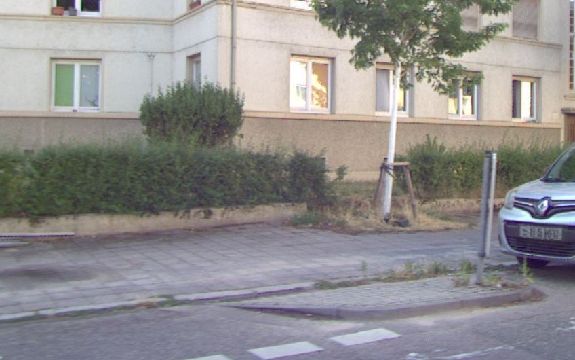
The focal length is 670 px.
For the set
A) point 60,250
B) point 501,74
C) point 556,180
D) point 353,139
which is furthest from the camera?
point 501,74

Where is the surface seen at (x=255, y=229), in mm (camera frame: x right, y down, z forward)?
(-501, 722, 10393)

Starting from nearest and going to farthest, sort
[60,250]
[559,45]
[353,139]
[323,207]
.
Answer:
[60,250], [323,207], [353,139], [559,45]

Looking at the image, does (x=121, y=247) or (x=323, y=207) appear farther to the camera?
(x=323, y=207)

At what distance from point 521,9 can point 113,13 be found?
49.5 ft

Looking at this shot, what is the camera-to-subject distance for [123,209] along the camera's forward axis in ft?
34.1

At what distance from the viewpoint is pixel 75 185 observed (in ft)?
32.8

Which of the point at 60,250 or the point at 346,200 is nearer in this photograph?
the point at 60,250

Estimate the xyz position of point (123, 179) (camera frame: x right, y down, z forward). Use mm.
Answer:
(-2527, -8, 10357)

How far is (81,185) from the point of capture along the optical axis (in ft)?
33.1

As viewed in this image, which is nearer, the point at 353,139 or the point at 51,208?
the point at 51,208

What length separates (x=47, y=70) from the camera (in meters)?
21.6

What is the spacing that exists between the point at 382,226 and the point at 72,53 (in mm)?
14456

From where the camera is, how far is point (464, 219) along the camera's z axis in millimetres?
12152

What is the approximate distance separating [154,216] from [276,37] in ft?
33.4

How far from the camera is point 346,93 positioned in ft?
68.7

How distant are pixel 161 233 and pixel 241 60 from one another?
10.0 metres

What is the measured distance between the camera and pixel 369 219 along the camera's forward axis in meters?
11.4

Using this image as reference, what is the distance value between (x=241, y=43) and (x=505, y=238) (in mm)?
12516

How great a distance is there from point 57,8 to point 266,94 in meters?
7.64

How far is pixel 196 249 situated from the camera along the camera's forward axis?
8.71 m

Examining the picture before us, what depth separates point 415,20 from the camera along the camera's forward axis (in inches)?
469

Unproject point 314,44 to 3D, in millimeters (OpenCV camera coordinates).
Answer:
(816, -3979, 20216)
